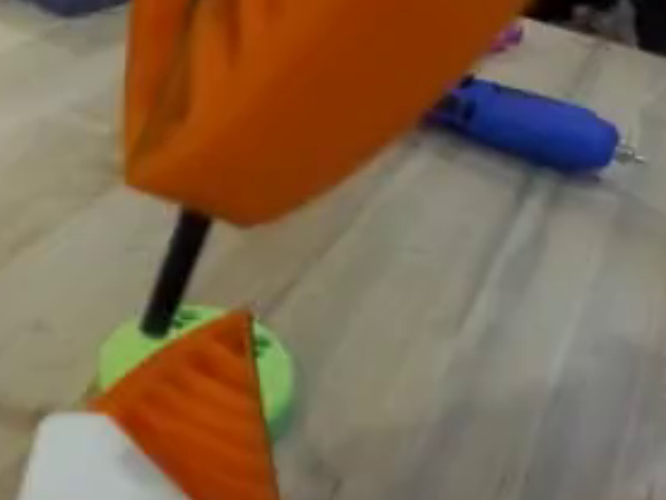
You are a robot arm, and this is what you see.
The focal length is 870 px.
So how far away from us is the spot at pixel (x=645, y=162) in this picture?
a. 226.5 cm
b. 126.2 cm
c. 406.7 cm
d. 70.3 cm
Answer: d
So how far away from us is the spot at pixel (x=635, y=498) in this picture?
a. 39.4 cm
b. 62.2 cm
Answer: a
So how far away from us is the spot at pixel (x=510, y=272) in this picture?
a. 33.0 cm
b. 53.5 cm
Answer: b
So how far away from us is the spot at pixel (x=37, y=123) in this picture?
a. 58.8 cm
b. 30.7 cm
Answer: a
So how far away from us is the spot at pixel (x=506, y=92) in this picture?
a. 65.9 cm
b. 21.1 cm
c. 37.3 cm
Answer: a
So how far away from us is the spot at pixel (x=97, y=200) in this picture?
a. 52.0 cm
b. 113.7 cm
c. 35.2 cm
d. 76.9 cm
Answer: a
